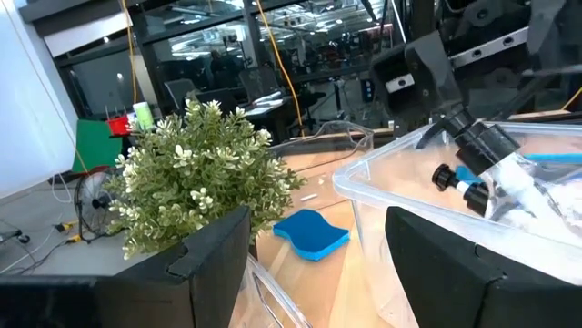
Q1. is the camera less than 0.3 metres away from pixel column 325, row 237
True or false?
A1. False.

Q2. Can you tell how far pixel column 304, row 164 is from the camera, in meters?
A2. Close to 0.725 metres.

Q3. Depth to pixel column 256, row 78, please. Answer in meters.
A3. About 2.925 metres.

